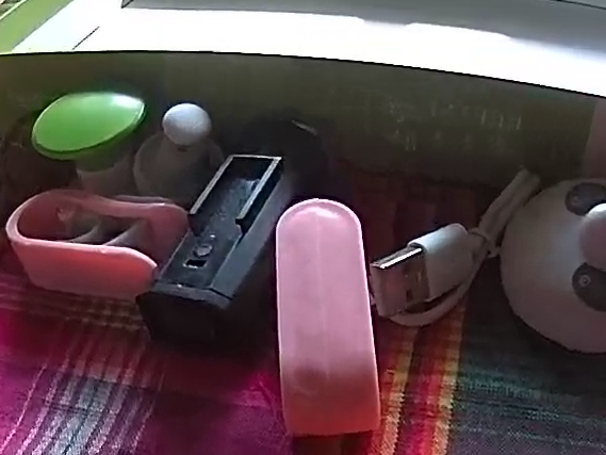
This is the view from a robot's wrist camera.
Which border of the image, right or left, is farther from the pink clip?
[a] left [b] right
[b] right
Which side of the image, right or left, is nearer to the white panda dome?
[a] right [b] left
[a] right
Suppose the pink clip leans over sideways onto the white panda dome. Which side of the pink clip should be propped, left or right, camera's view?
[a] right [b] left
[a] right
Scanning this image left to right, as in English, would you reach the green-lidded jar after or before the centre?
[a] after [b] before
[b] before
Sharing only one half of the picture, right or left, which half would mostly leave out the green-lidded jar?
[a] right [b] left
[a] right
